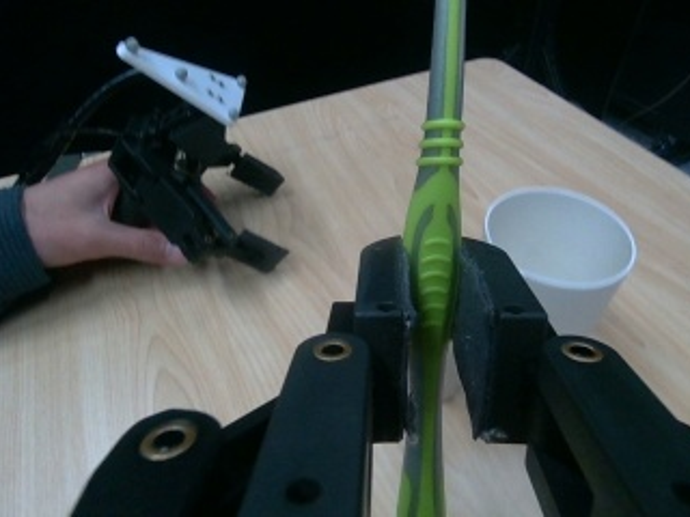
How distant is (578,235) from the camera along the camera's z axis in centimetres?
26.1

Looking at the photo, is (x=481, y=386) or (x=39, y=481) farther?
(x=39, y=481)

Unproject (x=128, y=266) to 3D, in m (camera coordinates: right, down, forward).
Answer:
(-0.164, 0.006, 0.370)

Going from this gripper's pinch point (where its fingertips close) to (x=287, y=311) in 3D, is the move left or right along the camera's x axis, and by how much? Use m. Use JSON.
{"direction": "left", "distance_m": 0.057}

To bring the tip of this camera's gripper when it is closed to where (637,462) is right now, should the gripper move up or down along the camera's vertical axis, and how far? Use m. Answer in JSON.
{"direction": "down", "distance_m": 0.016}

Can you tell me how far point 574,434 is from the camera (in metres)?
0.058

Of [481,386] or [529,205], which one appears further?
[529,205]

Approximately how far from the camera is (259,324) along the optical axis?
0.325m

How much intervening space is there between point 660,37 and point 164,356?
5.028 feet

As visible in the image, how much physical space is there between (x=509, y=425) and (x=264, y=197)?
0.372 m

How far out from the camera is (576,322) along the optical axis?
229mm

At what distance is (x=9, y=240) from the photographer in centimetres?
30.4

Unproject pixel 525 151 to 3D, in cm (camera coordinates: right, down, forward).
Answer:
(17.8, -10.5, 44.9)

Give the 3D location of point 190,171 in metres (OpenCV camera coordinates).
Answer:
(-0.103, -0.059, 0.325)

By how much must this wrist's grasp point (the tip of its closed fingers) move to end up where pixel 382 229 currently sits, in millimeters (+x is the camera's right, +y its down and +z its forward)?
(14, -30, 277)

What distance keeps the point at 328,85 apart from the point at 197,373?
3.582 ft

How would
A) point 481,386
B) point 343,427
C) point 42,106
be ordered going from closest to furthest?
point 343,427
point 481,386
point 42,106

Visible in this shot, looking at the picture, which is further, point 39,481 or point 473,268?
point 39,481

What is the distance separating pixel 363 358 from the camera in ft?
0.229

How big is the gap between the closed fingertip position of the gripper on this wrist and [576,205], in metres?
0.185

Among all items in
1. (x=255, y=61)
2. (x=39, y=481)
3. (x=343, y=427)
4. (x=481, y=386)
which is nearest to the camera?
(x=343, y=427)

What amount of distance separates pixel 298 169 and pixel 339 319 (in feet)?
1.242

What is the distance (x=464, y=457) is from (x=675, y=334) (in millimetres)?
172

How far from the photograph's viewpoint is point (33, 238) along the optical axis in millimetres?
309

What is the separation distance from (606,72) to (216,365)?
145.6cm

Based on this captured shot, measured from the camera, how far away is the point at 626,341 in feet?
0.968

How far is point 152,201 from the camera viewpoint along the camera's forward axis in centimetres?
30.7
